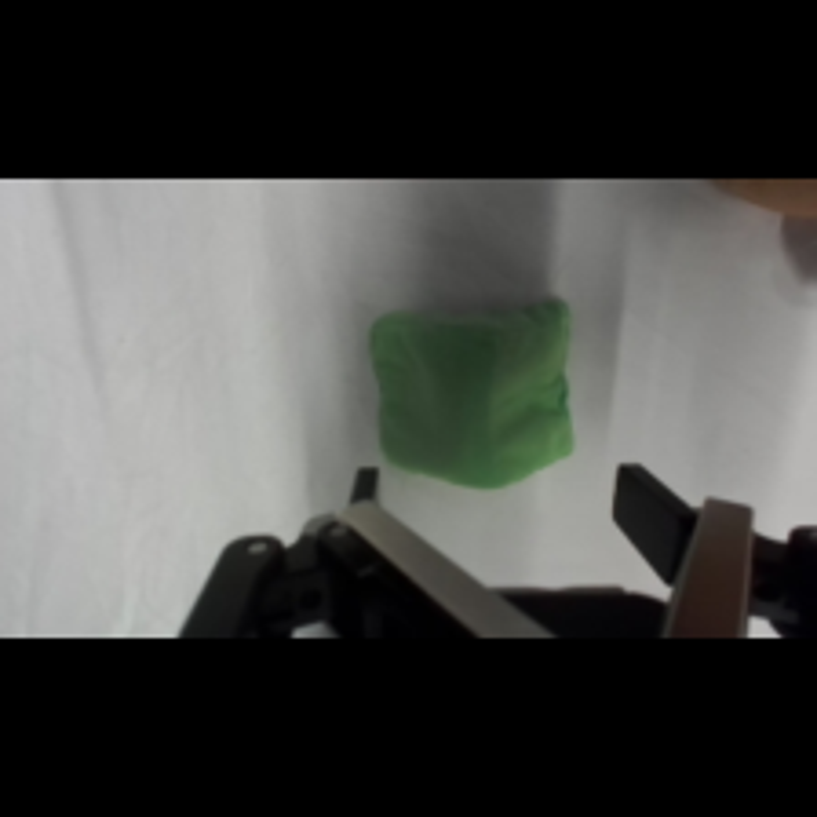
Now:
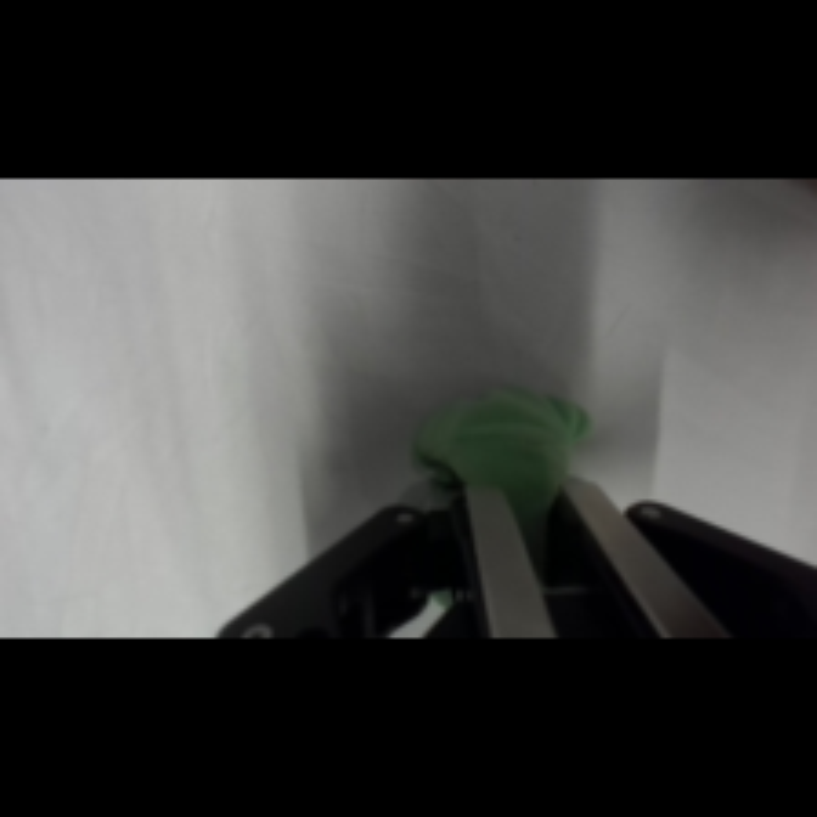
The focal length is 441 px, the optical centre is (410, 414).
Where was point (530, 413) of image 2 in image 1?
[484, 331]
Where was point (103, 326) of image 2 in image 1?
[172, 260]
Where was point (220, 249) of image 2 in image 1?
[262, 204]
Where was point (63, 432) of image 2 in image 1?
[139, 341]
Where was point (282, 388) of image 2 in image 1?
[305, 312]
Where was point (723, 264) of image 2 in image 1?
[633, 229]
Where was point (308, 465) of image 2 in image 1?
[323, 372]
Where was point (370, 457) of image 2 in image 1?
[369, 368]
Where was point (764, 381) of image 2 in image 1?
[660, 318]
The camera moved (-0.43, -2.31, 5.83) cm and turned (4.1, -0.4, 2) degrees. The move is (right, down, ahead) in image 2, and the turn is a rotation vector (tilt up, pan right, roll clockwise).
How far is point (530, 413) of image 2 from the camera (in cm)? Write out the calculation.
In image 1: (484, 331)
Lens distortion: small
With the camera's turn undone = (484, 331) rotated by (-4.1, 0.4, -2) degrees = (484, 361)
Disparity in y = 361 - 413 = -52 px
Pixels from centre = 361 - 414 = -53 px
Depth = (focal length · move down - pixels from centre · move ahead) / disparity = (441 · (-2.31) - (-53) · 5.83) / (-52) = (-1018.71 - (-308.99)) / (-52) = -709.72 / (-52) = 13.6 cm
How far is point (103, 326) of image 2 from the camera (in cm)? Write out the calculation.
In image 1: (172, 260)
Lens distortion: small
With the camera's turn undone = (172, 260) rotated by (-4.1, 0.4, -2) degrees = (176, 303)
Disparity in x = 176 - 103 = 73 px
Pixels from centre = 176 - 410 = -234 px
Depth = (focal length · move right - pixels from centre · move ahead) / disparity = (441 · (-0.43) - (-234) · 5.83) / 73 = (-189.63 - (-1364.22)) / 73 = 1174.59 / 73 = 16.1 cm
